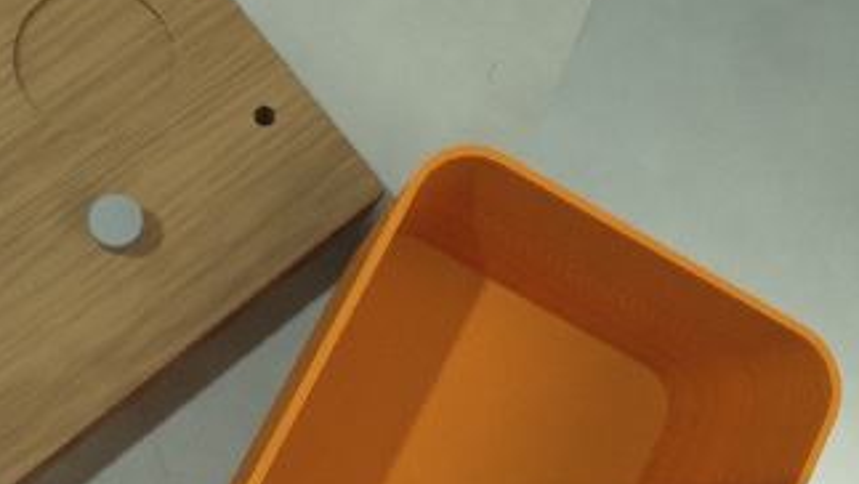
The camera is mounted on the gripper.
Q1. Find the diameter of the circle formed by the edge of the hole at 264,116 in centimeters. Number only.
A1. 0.7

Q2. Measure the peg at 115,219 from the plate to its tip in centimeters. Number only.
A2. 1.6

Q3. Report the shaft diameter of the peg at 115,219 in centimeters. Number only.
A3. 1.6

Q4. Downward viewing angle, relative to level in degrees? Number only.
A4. 74

